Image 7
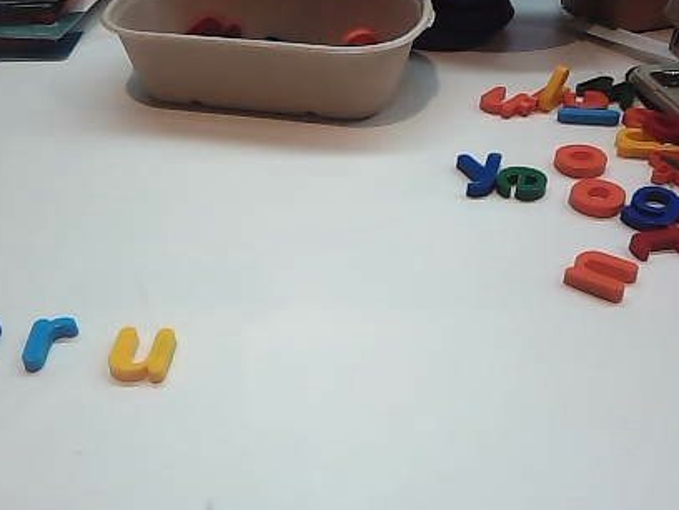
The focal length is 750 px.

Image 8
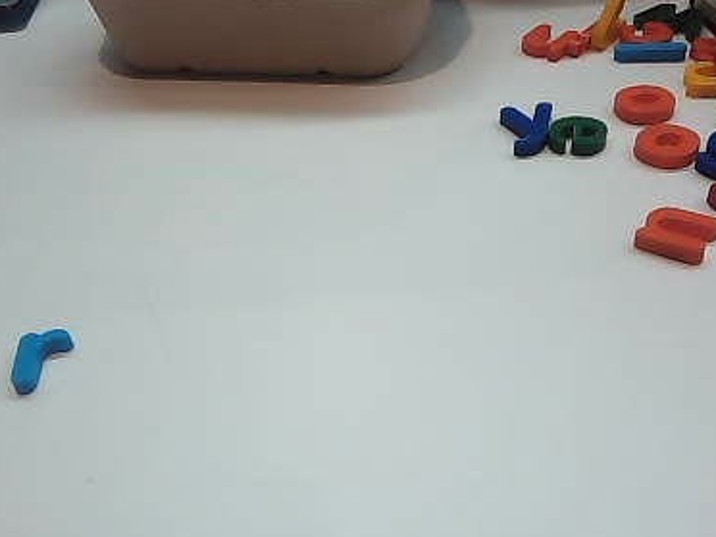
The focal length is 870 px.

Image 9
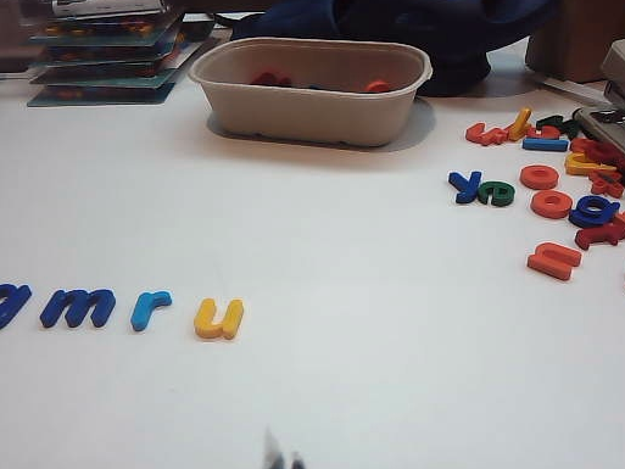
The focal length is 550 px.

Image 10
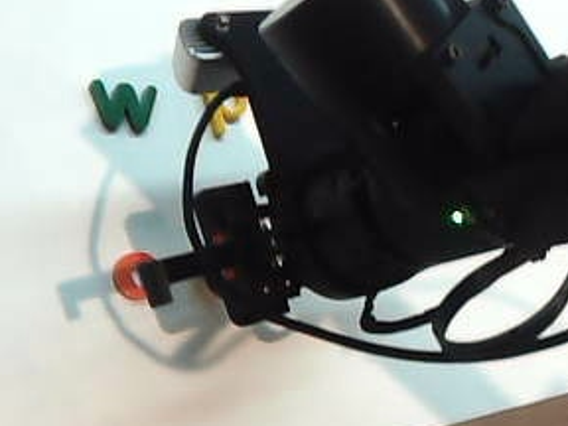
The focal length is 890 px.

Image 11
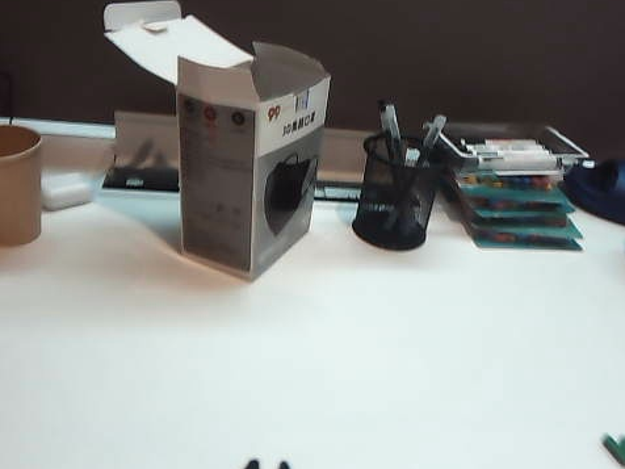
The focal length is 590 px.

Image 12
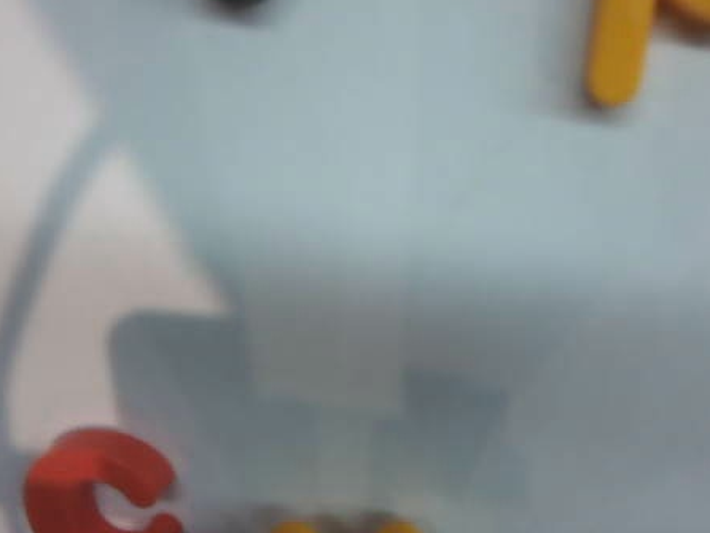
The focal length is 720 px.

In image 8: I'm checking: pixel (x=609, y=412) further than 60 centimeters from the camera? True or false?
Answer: false
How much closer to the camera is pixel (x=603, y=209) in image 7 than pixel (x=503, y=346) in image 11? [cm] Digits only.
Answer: 15.9
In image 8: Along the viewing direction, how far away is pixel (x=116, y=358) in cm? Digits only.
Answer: 28.6
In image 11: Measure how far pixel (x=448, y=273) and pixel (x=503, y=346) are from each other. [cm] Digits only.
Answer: 11.0
